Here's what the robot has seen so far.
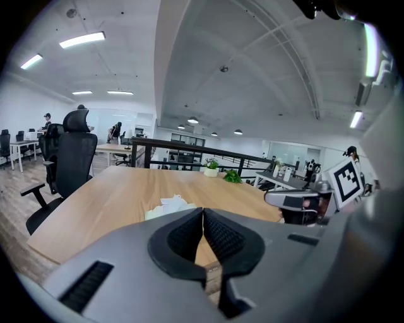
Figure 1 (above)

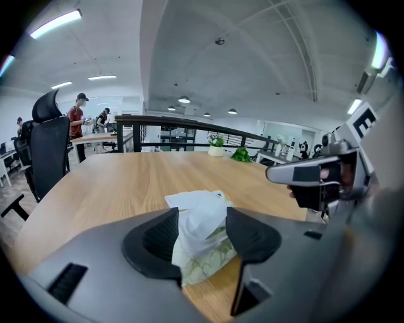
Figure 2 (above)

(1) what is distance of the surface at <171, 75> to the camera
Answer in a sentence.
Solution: It's roughly 305.8 centimetres from the lens.
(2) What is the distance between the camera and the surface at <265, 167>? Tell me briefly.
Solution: 65.6 centimetres.
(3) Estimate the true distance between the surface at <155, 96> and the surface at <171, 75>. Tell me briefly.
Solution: roughly 219.9 centimetres
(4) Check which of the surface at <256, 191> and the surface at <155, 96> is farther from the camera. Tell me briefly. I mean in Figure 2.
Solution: The surface at <155, 96>, by depth.
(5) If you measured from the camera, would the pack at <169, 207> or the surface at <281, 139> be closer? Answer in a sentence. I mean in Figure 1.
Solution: The pack at <169, 207> sits closer.
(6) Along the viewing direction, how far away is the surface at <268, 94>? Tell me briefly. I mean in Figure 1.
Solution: Looks like 276.6 centimetres.
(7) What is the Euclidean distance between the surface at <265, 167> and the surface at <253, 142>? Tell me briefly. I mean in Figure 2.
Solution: About 467.8 centimetres apart.
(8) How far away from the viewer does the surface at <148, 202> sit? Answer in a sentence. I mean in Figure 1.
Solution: It's about 36.1 centimetres away.
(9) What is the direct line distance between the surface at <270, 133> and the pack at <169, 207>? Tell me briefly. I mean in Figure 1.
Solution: Roughly 646.2 centimetres in a straight line.
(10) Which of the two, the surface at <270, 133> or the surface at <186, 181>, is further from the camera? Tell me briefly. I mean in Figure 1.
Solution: the surface at <270, 133>
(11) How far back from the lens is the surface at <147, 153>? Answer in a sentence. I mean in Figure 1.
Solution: It's 92.5 centimetres away.
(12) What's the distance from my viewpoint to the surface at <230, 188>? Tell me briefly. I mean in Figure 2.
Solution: Close to 33.9 centimetres.
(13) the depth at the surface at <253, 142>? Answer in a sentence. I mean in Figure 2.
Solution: The surface at <253, 142> sits about 462.5 centimetres away.
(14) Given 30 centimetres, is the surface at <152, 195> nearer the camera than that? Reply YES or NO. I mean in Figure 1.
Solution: NO.
